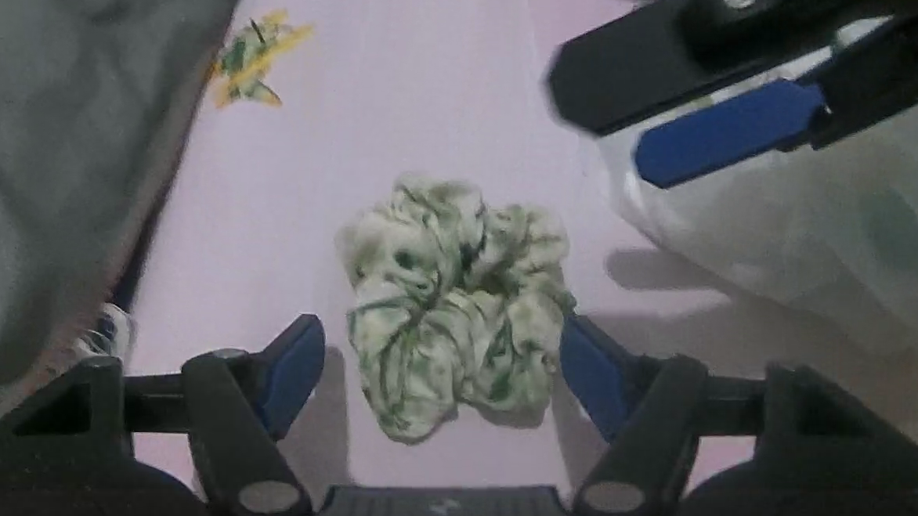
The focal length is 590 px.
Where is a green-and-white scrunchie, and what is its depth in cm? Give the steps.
Pixel: (460, 294)
Edge pixels: (444, 182), (474, 404)
Apparent span = sqrt((474 - 444)**2 + (404 - 182)**2) = 224 px
Physical span ~ 6.8 cm
Distance = focal length * physical span / apparent span = 590 * 6.8 / 224 = 17.9 cm
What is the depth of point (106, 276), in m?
0.17
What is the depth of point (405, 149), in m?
0.24
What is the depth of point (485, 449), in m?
0.17
